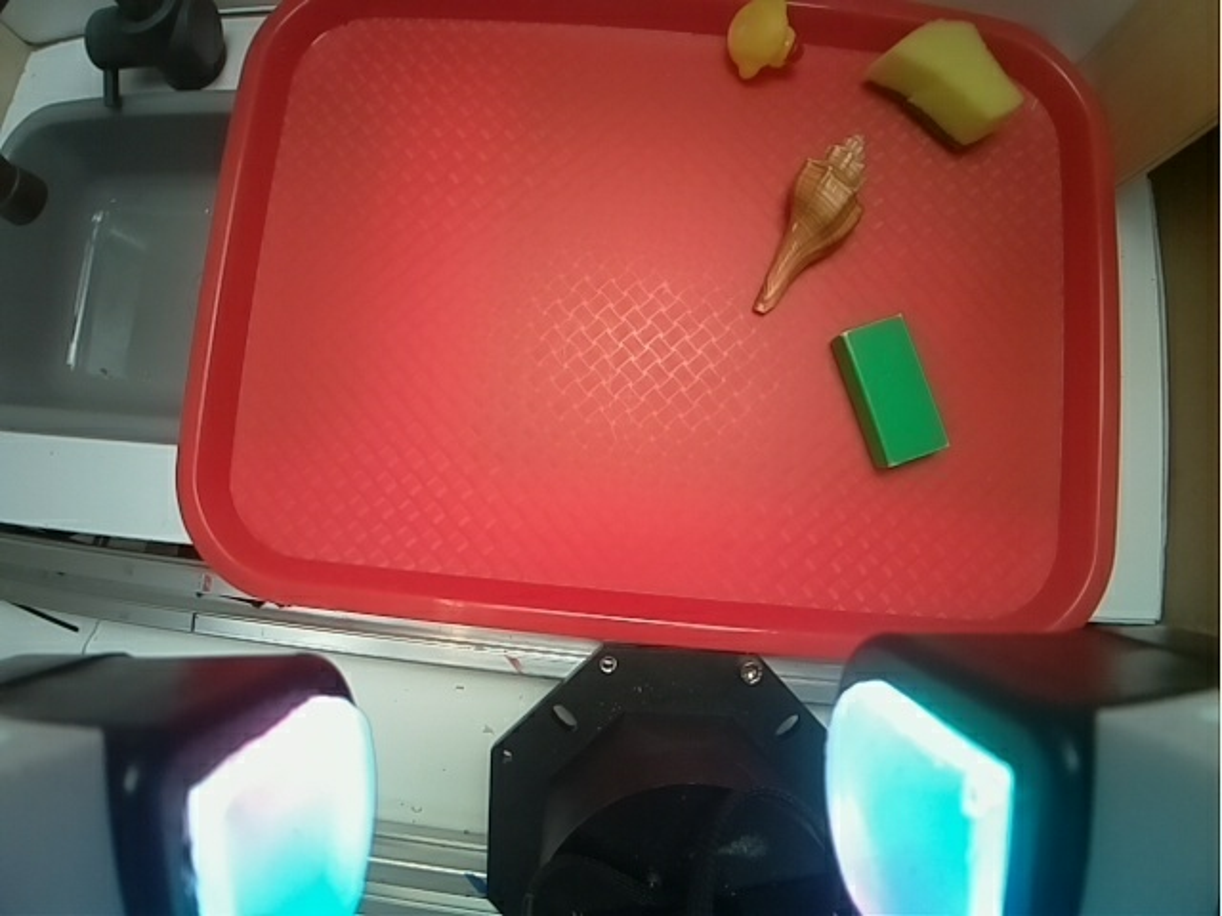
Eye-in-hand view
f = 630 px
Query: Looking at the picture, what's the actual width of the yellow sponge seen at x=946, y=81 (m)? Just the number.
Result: 0.041
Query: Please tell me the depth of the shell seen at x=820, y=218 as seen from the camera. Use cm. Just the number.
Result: 26.3
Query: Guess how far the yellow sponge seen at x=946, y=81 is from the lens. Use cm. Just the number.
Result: 26.4
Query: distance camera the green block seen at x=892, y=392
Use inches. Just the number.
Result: 10.5
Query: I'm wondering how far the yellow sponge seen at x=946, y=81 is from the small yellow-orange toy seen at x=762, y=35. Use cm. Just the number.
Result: 8.4
